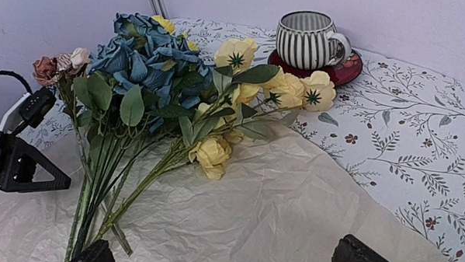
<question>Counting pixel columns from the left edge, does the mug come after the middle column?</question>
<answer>yes</answer>
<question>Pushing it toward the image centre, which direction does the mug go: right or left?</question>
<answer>left</answer>
